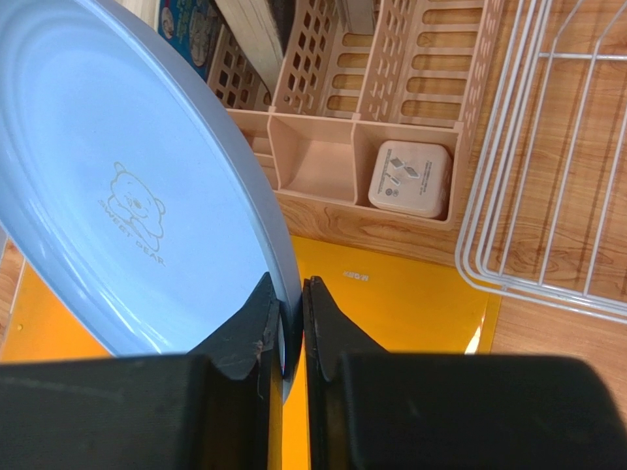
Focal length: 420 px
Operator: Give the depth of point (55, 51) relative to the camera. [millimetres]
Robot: approximately 153 millimetres
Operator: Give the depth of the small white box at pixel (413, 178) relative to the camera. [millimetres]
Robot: approximately 343 millimetres
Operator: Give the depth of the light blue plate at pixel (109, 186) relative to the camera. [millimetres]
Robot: approximately 194 millimetres
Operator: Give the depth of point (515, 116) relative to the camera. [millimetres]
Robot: approximately 377 millimetres
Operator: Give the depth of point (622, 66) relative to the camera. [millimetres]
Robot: approximately 353 millimetres
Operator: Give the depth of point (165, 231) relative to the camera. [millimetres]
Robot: approximately 186 millimetres
